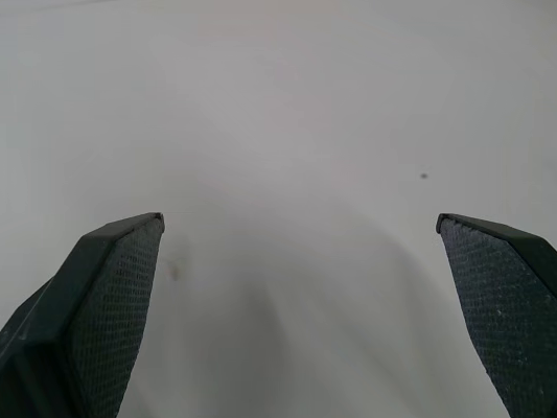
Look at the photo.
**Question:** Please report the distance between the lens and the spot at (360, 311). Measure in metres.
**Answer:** 0.127 m

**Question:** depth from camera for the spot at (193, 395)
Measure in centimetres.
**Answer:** 10.2 cm

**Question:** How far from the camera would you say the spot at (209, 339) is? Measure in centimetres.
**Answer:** 11.4 cm

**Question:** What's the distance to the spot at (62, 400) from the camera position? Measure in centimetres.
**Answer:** 6.0 cm

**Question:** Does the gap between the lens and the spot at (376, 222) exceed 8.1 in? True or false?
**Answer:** False

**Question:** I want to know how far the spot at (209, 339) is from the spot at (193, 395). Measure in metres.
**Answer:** 0.016 m

